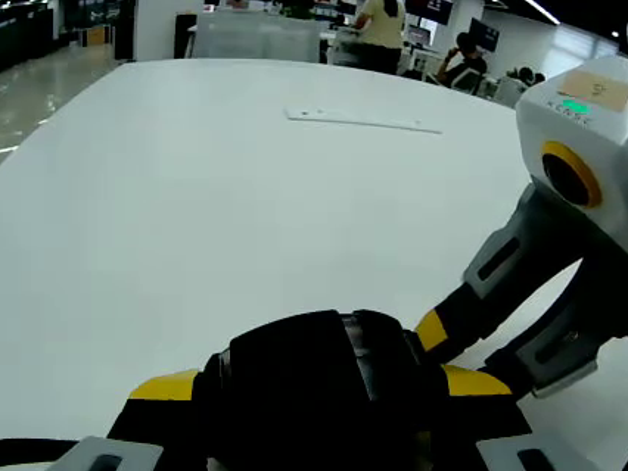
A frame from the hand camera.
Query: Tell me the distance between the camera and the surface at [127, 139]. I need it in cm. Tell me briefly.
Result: Approximately 34.7 centimeters.
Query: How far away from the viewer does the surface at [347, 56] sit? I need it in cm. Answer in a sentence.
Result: I'd say 289.4 centimeters.
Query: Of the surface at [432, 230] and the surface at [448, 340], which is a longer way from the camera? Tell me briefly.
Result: The surface at [432, 230], by depth.
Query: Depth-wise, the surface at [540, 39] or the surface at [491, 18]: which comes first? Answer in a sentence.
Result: It looks like the surface at [540, 39] is nearer.
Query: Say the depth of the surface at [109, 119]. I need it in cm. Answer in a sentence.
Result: The surface at [109, 119] sits about 39.3 centimeters away.
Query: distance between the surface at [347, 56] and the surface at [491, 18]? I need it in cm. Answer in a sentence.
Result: The distance is about 530.8 centimeters.
